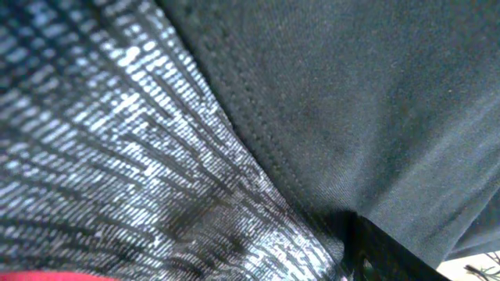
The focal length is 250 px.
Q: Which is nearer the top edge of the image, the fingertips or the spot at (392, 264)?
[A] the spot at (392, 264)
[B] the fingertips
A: B
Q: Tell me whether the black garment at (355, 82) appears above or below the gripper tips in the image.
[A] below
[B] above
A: B
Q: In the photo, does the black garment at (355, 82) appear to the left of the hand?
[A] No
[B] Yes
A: A
